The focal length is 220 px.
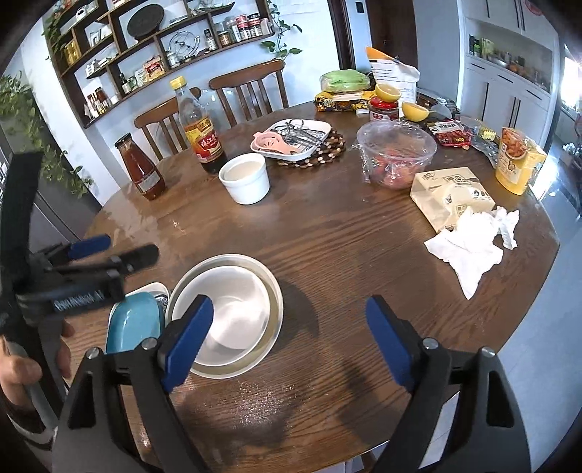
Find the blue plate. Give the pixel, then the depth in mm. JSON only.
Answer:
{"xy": [135, 320], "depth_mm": 271}

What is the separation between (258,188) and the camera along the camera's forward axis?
0.369m

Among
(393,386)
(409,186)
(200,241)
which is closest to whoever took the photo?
(393,386)

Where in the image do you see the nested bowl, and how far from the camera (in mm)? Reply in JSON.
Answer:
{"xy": [236, 309], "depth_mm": 272}

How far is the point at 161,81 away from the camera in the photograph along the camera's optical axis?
950 millimetres

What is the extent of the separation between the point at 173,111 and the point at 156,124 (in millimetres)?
162

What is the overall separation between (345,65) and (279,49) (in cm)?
209.6

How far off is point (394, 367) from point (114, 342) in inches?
15.03

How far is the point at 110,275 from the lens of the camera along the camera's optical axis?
96mm

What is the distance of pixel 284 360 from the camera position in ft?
0.732

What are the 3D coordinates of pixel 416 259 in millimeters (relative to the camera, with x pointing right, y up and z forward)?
(165, -28, 263)

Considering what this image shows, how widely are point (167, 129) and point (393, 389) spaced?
1479 mm

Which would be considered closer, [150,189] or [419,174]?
[419,174]

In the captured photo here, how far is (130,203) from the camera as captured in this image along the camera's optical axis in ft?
1.721

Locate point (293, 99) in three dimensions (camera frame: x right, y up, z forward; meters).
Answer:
(0.010, 0.964, 1.340)

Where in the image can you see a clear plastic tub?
(397, 153)

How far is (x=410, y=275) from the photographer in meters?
0.252

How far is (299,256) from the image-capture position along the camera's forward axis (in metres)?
0.304

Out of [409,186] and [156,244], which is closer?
[409,186]

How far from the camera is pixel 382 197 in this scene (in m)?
0.342

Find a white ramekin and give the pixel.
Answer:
(246, 177)
